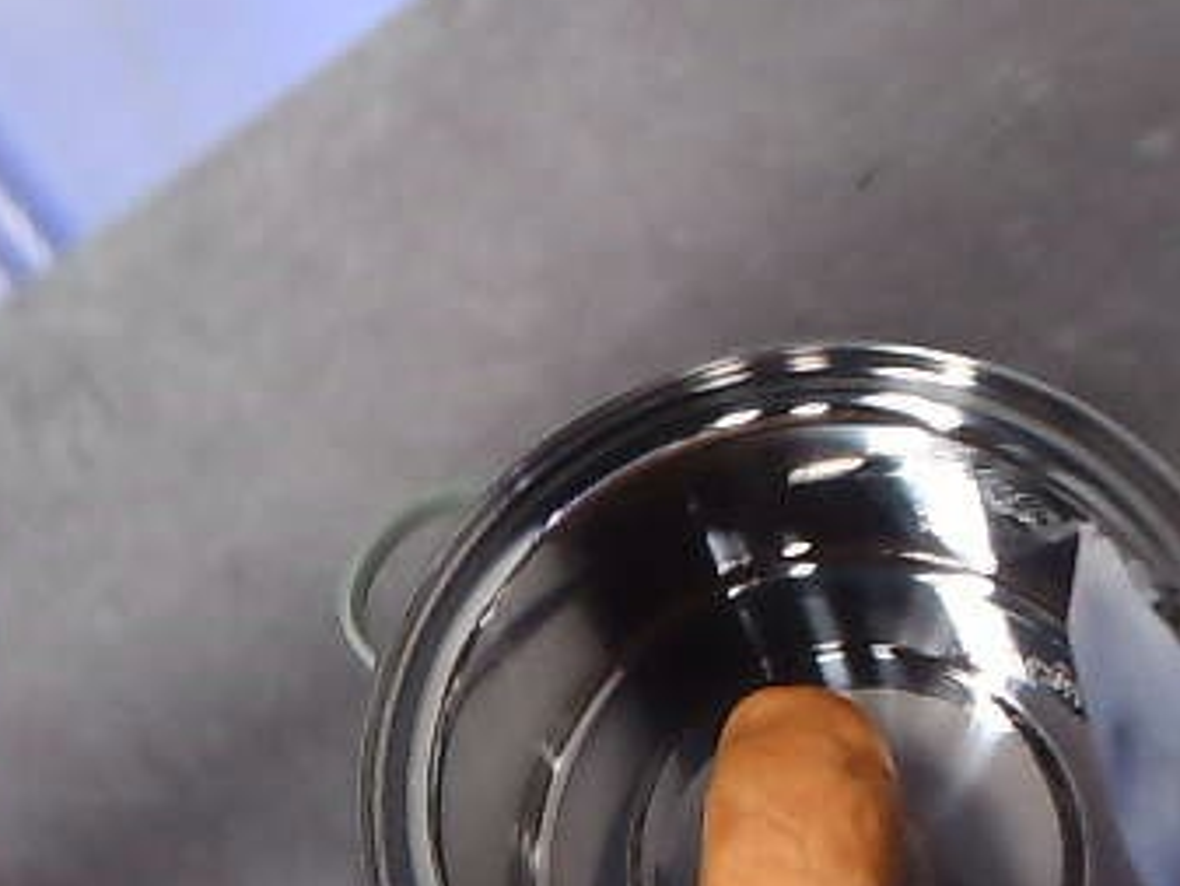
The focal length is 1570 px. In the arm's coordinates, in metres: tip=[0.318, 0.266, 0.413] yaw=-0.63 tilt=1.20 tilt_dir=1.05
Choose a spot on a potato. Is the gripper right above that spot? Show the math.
Potato: at (800, 859)
Going straight down, the gripper lands: below the image
Offset right in the image ~ -0.006 m
Offset up in the image ~ 0.120 m
Image right, in the arm's axes = (cos(yaw), sin(yaw)) = (cos(-0.63), sin(-0.63)) = (0.808, -0.589)
Image up, in the arm's axes = (-sin(yaw), cos(yaw)) = (0.589, 0.808)
Move = offset right * image right + offset up * image up = -0.006 * (0.808, -0.589) + 0.120 * (0.589, 0.808) = (0.066, 0.100) m
Target = tip + move = (0.318, 0.266) + (0.066, 0.100) = (0.384, 0.366) m
Length of the move = sqrt(0.066**2 + 0.100**2) = 0.120 m
Lined up (within 0.02 m)? 0.120 >= 0.02, so no
